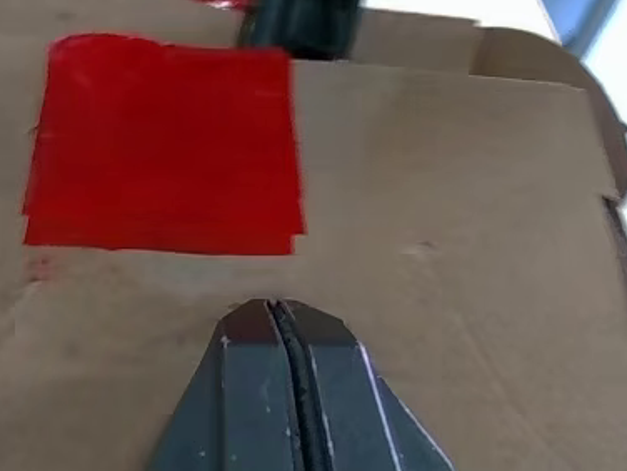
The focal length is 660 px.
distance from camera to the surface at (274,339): 2.9 inches
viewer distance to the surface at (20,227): 4.0 inches
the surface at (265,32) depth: 5.6 inches
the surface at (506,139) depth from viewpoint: 5.2 inches
